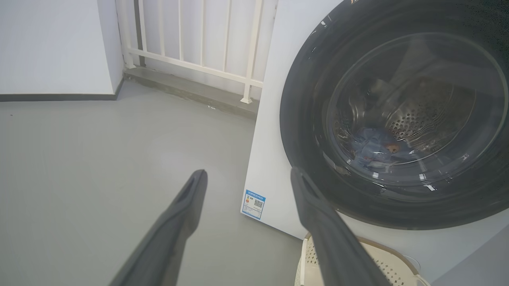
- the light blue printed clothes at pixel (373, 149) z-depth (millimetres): 474
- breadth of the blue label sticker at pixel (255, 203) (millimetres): 65
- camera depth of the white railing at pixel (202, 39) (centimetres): 125.6
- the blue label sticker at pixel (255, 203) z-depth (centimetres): 61.4
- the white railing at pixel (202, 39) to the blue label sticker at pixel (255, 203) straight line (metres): 1.159
